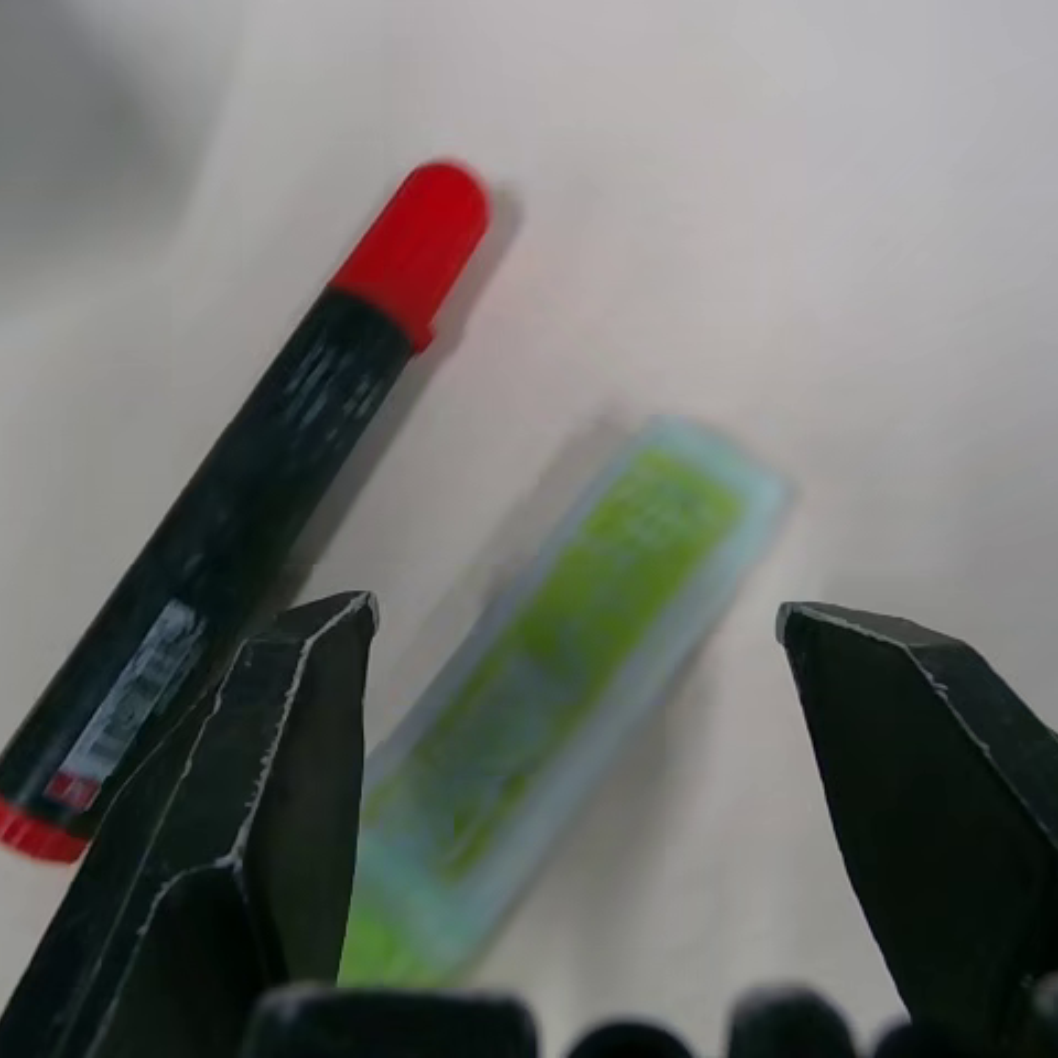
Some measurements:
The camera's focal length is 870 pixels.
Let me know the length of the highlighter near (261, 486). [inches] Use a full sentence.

The longest measurement of the highlighter near (261, 486) is around 4.9 inches.

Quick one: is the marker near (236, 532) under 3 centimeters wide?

Yes

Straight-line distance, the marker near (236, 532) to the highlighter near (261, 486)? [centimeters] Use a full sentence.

The real-world distance between the marker near (236, 532) and the highlighter near (261, 486) is approximately 0.8 centimeters.

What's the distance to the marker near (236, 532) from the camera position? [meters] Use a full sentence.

The range from the camera to the marker near (236, 532) is 0.131 meters.

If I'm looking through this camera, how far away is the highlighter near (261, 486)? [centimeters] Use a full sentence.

From the viewpoint of this photo, the highlighter near (261, 486) is 13.2 centimeters away.

